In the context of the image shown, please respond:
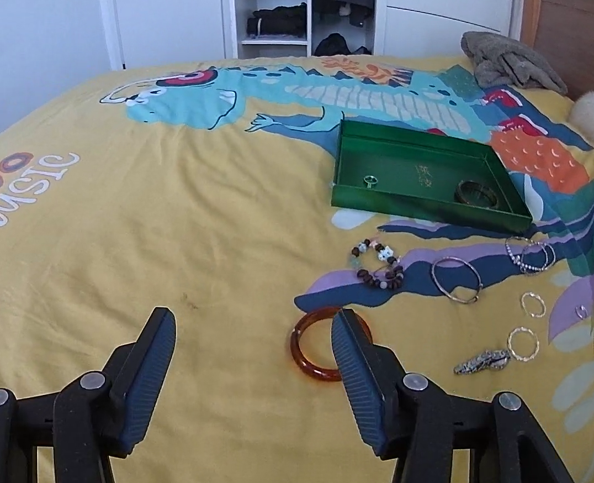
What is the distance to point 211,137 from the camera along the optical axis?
580 millimetres

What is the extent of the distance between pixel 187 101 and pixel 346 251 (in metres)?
0.584

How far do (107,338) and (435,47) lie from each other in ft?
5.867

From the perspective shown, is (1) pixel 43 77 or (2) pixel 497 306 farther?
(1) pixel 43 77

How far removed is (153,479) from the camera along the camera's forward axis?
20.1 cm

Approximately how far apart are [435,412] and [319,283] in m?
0.290

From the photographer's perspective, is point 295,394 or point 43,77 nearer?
point 295,394

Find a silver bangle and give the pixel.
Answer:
(456,280)

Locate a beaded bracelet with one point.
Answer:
[377, 266]

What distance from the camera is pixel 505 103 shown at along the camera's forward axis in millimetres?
731

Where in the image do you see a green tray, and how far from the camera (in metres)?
(389, 208), 0.438 metres

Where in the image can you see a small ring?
[370, 180]

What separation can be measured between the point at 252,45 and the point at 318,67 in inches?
34.34

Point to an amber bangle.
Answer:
(303, 347)

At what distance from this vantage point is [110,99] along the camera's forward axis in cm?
79.9

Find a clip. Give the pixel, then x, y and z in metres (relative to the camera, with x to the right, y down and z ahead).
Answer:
(482, 359), at (0.187, 0.117, 0.289)

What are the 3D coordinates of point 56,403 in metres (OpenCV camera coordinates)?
(-0.054, 0.039, 0.058)

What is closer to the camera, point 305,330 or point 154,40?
point 305,330

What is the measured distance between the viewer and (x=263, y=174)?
1.640 ft

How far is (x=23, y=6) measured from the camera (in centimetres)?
110.0

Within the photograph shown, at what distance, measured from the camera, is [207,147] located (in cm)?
55.1

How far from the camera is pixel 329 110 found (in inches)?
27.25

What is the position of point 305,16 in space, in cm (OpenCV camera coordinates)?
(7.7, -116.5, 150.2)
